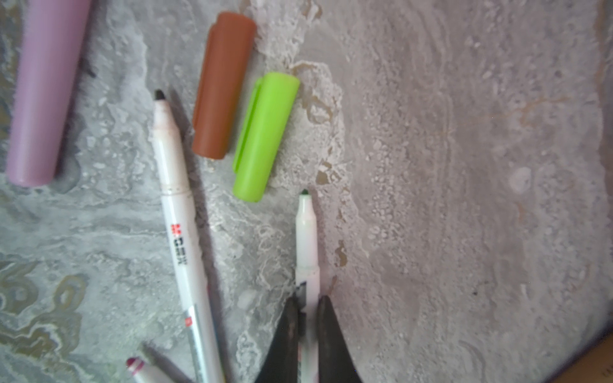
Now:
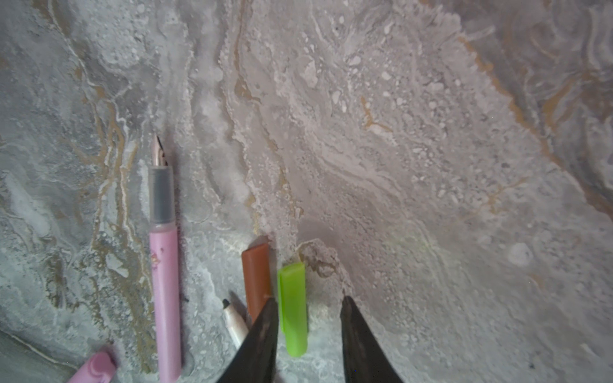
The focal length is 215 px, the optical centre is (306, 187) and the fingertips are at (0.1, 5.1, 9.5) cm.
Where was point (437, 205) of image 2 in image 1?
[476, 88]
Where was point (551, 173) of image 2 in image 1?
[589, 104]
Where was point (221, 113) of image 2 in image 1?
out of view
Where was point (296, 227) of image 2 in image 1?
[302, 33]
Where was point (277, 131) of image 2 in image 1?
out of view
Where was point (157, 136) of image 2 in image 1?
out of view
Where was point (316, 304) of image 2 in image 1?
[290, 154]
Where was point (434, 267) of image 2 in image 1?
[439, 160]
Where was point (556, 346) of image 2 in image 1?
[502, 280]
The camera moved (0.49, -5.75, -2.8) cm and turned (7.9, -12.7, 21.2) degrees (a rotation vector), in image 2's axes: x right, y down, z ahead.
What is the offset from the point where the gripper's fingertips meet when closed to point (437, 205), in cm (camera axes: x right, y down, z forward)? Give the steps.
Same point in image 1: (476, 88)
Lens distortion: small
Corrected for the turn = (476, 88) rotated by (-7.9, 12.7, -21.2) degrees = (498, 37)
Disparity in y = 37 - 205 = -168 px
Pixels from centre = 37 - 187 = -150 px
Depth = (focal length * move down - pixels from centre * move ahead) / disparity = (215 * (-5.75) - (-150) * (-2.8)) / (-168) = (-1236.25 - 420) / (-168) = -1656.25 / (-168) = 9.9 cm
Right of the camera = (x - centre x) * depth / focal length = (437 - 306) * 9.9 / 215 = 6.0 cm
Down from the camera = (y - centre y) * depth / focal length = (205 - 187) * 9.9 / 215 = 0.8 cm
From the fingertips = (right, down, depth) - fingertips = (6.0, 0.8, 9.9) - (0.1, 5.1, 9.5) = (5.9, -4.3, 0.4) cm
Would closing now pinch that exact spot? no
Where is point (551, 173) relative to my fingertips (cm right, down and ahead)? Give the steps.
Same point in image 1: (589, 104)
Lens distortion: small
Corrected for the turn = (589, 104) rotated by (-7.9, 12.7, -21.2) degrees = (663, -20)
Disparity in y = -20 - 173 = -193 px
Pixels from centre = -20 - 187 = -207 px
Depth = (focal length * move down - pixels from centre * move ahead) / disparity = (215 * (-5.75) - (-207) * (-2.8)) / (-193) = (-1236.25 - 579.6) / (-193) = -1815.85 / (-193) = 9.4 cm
Right of the camera = (x - centre x) * depth / focal length = (551 - 306) * 9.4 / 215 = 10.7 cm
Down from the camera = (y - centre y) * depth / focal length = (173 - 187) * 9.4 / 215 = -0.6 cm
From the fingertips = (right, down, depth) - fingertips = (10.7, -0.6, 9.4) - (0.1, 5.1, 9.5) = (10.6, -5.7, -0.1) cm
Would closing now pinch that exact spot? no
